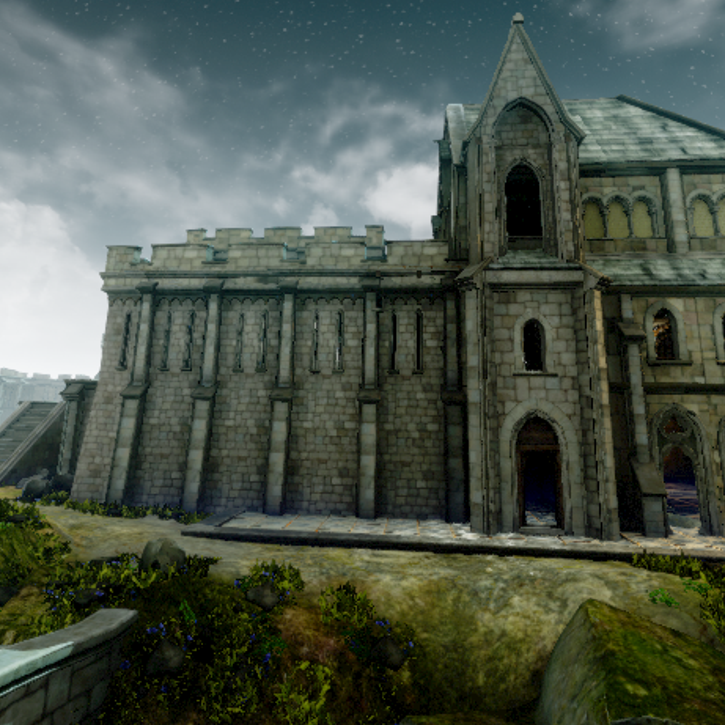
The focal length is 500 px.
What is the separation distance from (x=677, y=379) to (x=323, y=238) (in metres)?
22.8

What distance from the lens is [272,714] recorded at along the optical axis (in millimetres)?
9613

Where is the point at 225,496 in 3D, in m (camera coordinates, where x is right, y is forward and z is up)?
(-5.30, 20.09, -5.03)

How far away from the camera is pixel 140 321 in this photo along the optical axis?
21245 millimetres

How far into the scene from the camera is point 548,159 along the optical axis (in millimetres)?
18673

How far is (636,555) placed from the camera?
13.5 metres

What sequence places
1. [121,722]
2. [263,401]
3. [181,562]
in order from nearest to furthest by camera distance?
1. [121,722]
2. [181,562]
3. [263,401]

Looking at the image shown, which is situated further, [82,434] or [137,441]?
[82,434]

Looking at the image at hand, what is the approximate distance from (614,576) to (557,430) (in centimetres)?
591

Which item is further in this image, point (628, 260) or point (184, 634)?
point (628, 260)

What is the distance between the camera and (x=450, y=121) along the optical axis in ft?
78.4

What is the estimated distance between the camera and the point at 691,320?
1813cm

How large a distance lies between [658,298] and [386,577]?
13.8 meters

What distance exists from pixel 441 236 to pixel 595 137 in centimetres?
853

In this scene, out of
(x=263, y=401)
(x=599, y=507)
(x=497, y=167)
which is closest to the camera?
(x=599, y=507)

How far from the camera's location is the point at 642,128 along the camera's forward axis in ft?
73.1

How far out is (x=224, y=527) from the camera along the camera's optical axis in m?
16.4

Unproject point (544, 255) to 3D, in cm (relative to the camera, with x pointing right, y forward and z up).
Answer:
(673, 1831, 403)

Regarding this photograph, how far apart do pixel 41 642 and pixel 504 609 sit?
28.9 ft

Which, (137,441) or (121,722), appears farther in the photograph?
(137,441)

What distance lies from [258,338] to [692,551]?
53.0 ft

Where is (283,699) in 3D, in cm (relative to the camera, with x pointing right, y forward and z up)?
(-140, 963, -587)

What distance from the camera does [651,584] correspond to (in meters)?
11.7
